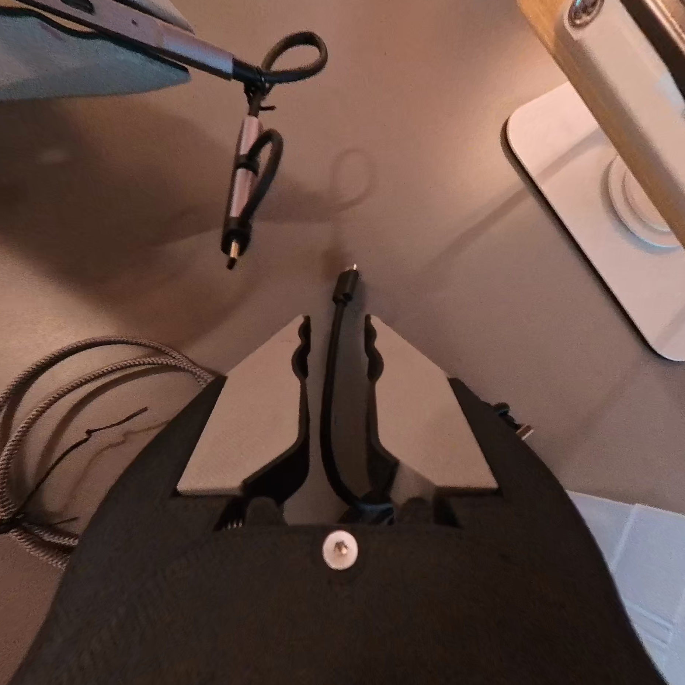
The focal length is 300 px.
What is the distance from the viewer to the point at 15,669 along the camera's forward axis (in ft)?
0.41

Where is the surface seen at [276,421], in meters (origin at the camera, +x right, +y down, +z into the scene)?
(-0.018, 0.021, 0.078)

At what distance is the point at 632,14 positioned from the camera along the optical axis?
0.13 meters

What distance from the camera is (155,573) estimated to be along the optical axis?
0.150 ft

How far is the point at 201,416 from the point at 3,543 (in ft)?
0.47

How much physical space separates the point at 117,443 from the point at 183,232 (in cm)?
11.8

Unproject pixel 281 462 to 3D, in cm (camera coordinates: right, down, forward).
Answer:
(-1.4, 2.7, 6.7)

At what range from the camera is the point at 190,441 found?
0.235ft

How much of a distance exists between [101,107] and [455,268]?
0.770 feet

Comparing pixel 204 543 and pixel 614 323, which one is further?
pixel 614 323

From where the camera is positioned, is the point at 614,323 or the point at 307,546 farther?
the point at 614,323

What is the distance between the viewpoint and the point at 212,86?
0.19 meters

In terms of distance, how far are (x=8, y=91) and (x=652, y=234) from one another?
14.57 inches

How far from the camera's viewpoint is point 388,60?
219 mm

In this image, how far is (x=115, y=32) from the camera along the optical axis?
0.318 ft

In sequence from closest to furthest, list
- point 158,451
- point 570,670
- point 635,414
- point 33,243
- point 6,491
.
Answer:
point 570,670
point 158,451
point 6,491
point 33,243
point 635,414

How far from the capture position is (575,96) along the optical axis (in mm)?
244

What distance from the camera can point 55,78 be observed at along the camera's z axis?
0.338ft

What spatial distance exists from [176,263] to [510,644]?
192 mm

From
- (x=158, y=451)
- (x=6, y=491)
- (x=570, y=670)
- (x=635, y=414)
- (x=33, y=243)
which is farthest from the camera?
(x=635, y=414)

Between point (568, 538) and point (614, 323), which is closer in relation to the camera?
point (568, 538)

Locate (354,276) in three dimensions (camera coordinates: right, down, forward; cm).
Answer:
(0.7, -3.9, 17.8)

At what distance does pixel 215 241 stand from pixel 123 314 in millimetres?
63
